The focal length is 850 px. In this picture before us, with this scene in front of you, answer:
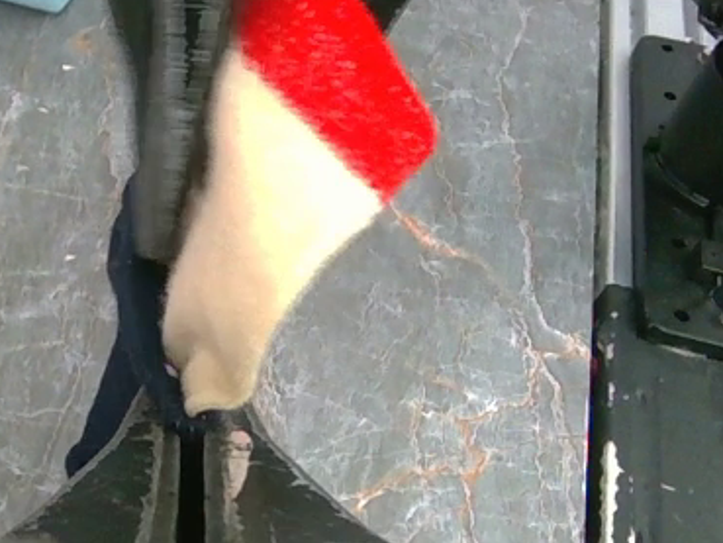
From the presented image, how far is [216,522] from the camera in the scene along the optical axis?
83 millimetres

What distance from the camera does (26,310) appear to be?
32.4 centimetres

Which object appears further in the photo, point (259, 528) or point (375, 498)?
point (375, 498)

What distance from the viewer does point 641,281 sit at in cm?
38.1

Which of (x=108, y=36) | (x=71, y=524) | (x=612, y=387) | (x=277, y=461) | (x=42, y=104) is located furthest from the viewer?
(x=108, y=36)

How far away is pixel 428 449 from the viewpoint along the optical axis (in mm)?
323

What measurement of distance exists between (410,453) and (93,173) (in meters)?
0.188

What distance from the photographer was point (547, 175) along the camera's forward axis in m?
0.424

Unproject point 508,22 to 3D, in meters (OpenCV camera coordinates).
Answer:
(0.079, -0.139, 0.495)

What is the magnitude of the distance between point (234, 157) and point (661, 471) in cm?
28.1

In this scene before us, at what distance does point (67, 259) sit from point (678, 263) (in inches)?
10.24

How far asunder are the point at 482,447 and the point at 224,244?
24.5cm

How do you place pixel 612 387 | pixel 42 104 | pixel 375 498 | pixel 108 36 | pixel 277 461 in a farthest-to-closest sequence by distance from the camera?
pixel 108 36 → pixel 42 104 → pixel 612 387 → pixel 375 498 → pixel 277 461

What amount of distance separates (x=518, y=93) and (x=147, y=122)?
0.371 meters

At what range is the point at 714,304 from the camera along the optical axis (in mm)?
379

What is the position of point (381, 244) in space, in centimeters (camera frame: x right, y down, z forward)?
(0.7, -1.2, 37.9)

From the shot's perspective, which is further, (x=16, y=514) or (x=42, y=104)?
(x=42, y=104)

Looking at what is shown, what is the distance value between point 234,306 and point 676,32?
470 mm

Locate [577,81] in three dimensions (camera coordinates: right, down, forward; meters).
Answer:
(0.109, -0.100, 0.472)

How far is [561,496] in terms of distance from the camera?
0.322m

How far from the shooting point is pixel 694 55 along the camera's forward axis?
1.587 ft

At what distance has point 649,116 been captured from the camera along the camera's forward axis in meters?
0.445

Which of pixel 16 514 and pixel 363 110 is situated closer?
pixel 363 110
